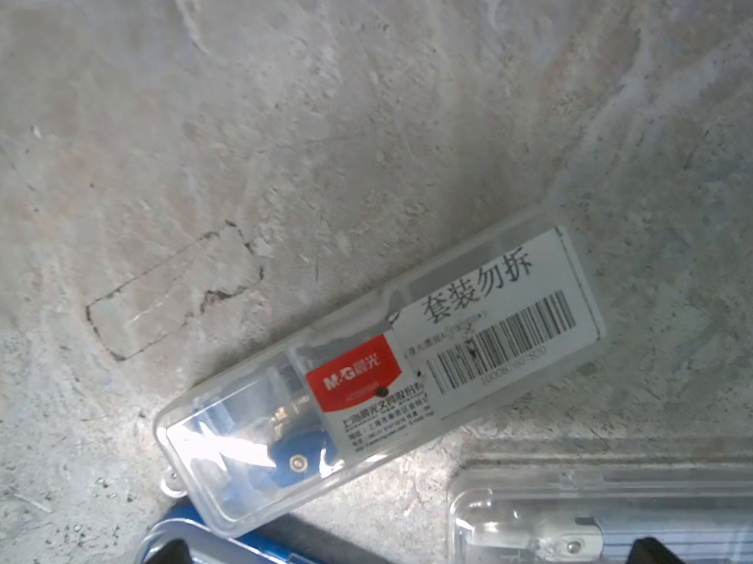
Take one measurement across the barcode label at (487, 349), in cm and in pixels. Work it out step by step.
Real size ~ 4.5 cm
Opposite edges: (434, 378), (569, 307)
Apparent size = sqrt((569 - 434)**2 + (378 - 307)**2) = 153 px
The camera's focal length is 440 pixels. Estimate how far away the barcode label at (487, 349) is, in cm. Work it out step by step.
Distance = focal length * real size / apparent size = 440 * 4.5 / 153 = 12.9 cm
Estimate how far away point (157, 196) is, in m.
0.129
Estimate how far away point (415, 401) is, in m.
0.133
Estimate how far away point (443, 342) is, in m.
0.131
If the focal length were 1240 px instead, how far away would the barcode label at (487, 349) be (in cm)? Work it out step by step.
Distance = focal length * real size / apparent size = 1240 * 4.5 / 153 = 36.5 cm
